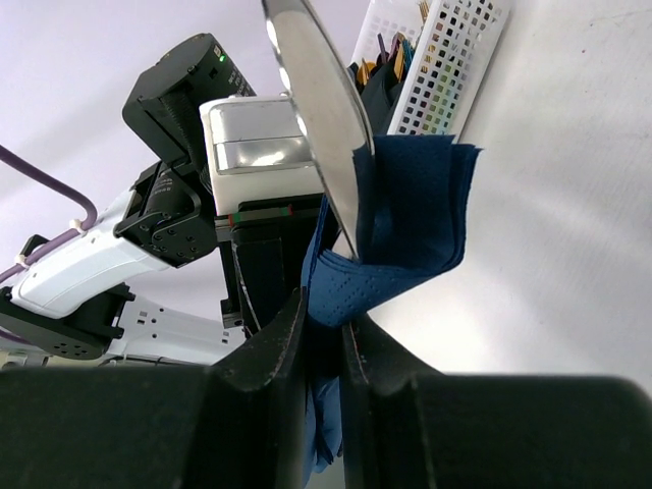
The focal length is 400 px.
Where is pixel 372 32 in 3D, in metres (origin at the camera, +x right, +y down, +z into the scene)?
(0.069, -0.331, 0.600)

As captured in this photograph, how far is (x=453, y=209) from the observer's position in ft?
0.318

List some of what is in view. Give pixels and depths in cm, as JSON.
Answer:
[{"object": "silver utensil", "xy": [321, 102], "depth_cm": 9.4}]

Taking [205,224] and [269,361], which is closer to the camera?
[269,361]

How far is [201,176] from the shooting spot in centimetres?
25.4

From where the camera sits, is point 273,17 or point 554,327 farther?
point 554,327

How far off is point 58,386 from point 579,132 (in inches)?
14.62

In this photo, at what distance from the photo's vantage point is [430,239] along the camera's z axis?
0.103 metres

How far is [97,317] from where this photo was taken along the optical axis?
0.428m

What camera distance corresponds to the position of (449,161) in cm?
9.4

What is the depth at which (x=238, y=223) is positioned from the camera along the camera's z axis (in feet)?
0.599

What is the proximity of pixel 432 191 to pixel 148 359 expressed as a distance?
1.529 feet

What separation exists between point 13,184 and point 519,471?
34.64 inches

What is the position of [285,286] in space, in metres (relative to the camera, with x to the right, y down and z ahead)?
(-0.020, 0.018, 0.193)

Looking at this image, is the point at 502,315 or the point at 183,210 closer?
the point at 183,210

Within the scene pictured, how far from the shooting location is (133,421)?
31 mm

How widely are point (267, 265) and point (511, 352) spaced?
9.64 inches

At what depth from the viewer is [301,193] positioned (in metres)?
0.192
